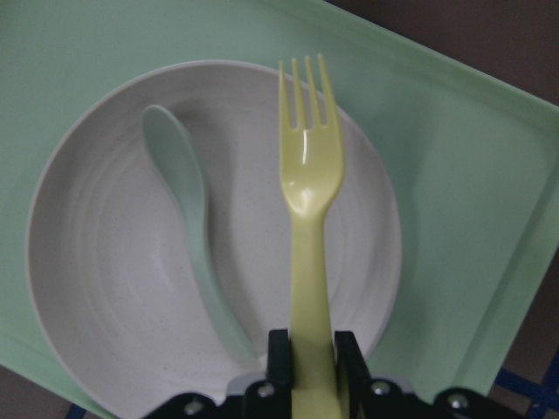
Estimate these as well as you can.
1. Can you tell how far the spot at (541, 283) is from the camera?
Maybe 0.232 m.
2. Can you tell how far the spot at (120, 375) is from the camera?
Maybe 0.228 m.
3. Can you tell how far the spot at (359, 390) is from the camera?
Maybe 0.115 m.
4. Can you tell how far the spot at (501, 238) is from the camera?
Maybe 0.234 m.
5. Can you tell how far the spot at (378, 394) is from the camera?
Maybe 0.110 m.
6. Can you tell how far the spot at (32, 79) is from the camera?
Maybe 0.251 m.
